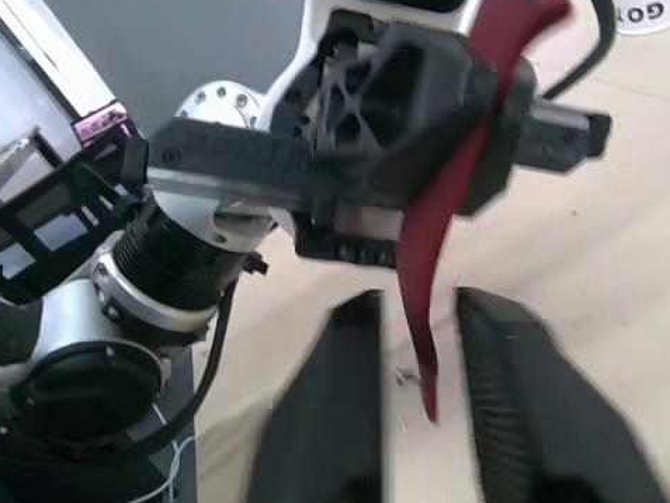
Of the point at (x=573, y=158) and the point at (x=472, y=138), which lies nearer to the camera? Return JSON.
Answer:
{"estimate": "point at (x=472, y=138)"}
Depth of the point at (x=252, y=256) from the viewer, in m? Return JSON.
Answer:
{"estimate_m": 0.298}
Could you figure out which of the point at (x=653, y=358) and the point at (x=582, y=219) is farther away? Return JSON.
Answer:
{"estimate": "point at (x=582, y=219)"}
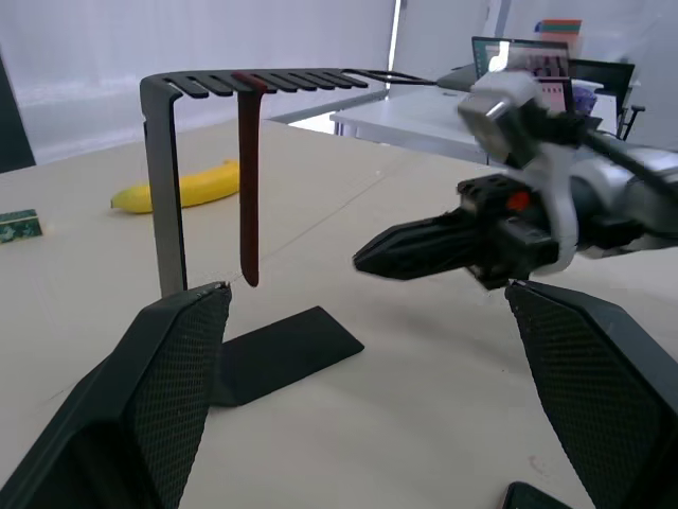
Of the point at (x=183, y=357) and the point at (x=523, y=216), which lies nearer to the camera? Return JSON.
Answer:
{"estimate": "point at (x=183, y=357)"}
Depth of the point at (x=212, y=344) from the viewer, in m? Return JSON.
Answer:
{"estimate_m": 0.091}
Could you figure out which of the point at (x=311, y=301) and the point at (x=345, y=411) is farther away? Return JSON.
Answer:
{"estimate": "point at (x=311, y=301)"}
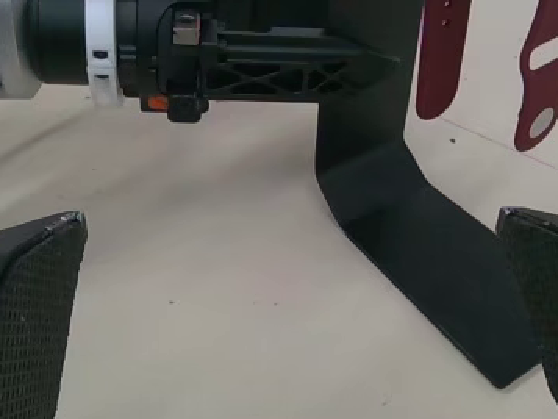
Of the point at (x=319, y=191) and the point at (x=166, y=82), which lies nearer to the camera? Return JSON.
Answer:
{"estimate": "point at (x=166, y=82)"}
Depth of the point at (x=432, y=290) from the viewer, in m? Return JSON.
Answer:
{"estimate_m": 0.251}
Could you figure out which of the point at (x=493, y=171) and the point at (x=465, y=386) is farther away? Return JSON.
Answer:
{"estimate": "point at (x=493, y=171)"}
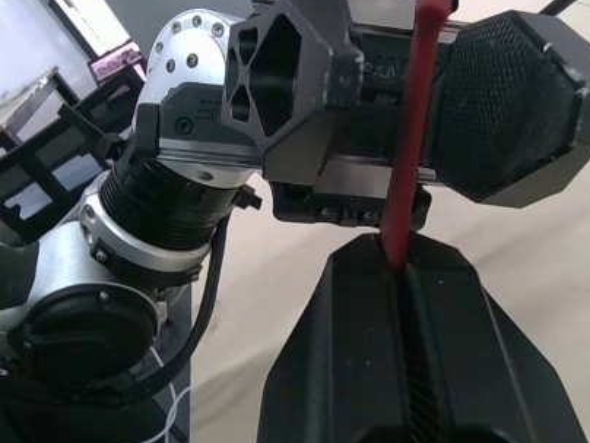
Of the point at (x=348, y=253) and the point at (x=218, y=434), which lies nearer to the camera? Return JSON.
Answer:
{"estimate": "point at (x=348, y=253)"}
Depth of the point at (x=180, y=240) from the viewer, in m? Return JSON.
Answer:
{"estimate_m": 0.276}
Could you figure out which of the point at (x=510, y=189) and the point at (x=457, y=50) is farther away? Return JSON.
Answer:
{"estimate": "point at (x=457, y=50)"}
